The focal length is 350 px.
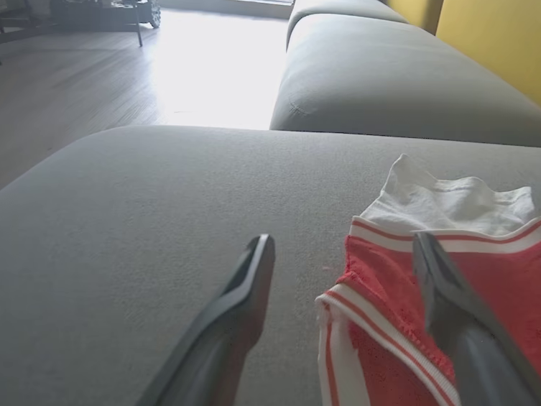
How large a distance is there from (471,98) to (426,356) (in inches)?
23.77

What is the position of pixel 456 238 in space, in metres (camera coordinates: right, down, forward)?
(0.131, 0.025, 0.229)

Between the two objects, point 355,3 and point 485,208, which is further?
point 355,3

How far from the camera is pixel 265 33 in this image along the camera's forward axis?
2.838 metres

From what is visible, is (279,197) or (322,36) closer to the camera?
(279,197)

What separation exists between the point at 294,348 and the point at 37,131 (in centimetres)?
139.1

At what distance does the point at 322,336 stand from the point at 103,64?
211.6 cm

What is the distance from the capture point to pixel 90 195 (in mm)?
322

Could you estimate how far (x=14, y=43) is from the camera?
2.221 m

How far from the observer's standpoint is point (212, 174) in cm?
33.9

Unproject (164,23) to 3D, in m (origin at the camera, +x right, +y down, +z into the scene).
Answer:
(-0.801, -1.385, 2.922)

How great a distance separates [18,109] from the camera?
1452mm

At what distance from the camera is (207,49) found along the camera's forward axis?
7.594 feet

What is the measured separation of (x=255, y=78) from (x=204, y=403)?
1.941 m

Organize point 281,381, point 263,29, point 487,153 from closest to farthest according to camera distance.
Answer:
point 281,381
point 487,153
point 263,29

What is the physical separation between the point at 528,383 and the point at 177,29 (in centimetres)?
311.9

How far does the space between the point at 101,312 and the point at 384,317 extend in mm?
159

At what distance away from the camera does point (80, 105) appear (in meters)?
1.491

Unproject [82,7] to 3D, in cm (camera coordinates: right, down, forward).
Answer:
(-120.7, -127.7, 254.5)

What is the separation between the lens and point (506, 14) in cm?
87.8

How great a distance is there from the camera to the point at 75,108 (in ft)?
4.806

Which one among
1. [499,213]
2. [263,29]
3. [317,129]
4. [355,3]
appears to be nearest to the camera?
[499,213]

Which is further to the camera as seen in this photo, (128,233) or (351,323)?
(128,233)
